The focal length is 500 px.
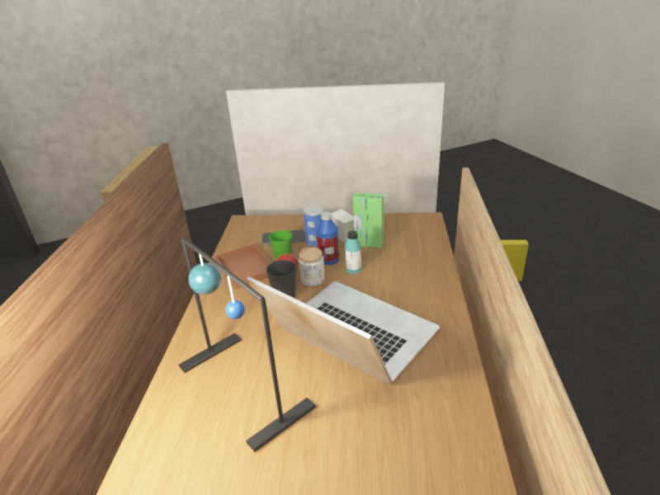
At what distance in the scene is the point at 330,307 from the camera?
1342mm

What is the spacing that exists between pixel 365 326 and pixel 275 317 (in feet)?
0.758

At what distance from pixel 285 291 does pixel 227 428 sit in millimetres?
418

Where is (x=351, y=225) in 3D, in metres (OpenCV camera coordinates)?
(0.072, -0.072, 1.627)

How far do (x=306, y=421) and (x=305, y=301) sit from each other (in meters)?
0.407

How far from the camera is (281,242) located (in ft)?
4.914

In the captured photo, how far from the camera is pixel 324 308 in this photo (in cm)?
133.9

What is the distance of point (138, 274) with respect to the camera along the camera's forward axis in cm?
149.7

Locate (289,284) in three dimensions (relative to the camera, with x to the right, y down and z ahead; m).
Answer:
(-0.111, 0.100, 1.343)

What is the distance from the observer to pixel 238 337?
1.259 metres

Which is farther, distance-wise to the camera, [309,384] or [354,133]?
[354,133]

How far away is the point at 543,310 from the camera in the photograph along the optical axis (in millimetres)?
2663

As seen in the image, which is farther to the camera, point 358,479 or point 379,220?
point 379,220

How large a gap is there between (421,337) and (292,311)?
1.108 feet

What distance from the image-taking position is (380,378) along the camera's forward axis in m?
1.117

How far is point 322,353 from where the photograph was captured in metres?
1.213

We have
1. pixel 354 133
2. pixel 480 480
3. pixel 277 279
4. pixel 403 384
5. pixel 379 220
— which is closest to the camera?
pixel 480 480

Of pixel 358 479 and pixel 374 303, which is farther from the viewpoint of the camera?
pixel 374 303

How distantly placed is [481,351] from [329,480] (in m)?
0.692

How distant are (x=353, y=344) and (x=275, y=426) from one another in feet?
0.764

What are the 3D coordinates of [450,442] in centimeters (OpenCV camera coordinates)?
(24.0, 38.7, 98.3)

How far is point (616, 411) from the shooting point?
2.092 metres

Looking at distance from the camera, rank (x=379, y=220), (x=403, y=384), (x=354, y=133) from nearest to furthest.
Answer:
(x=403, y=384)
(x=379, y=220)
(x=354, y=133)
